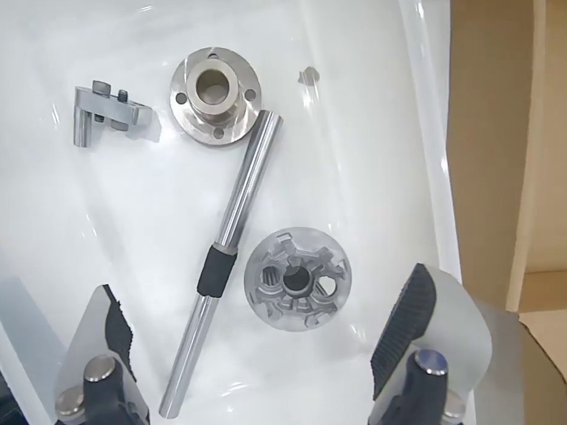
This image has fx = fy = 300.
Question: How wide is the round grey cast hub at 214,90, so I know how far to open the claw?
a. 3.3 inches
b. 2.2 inches
Answer: b

Question: What distance is the round grey cast hub at 214,90 from the camera at?
a. 7.2 inches
b. 10.0 inches
Answer: a

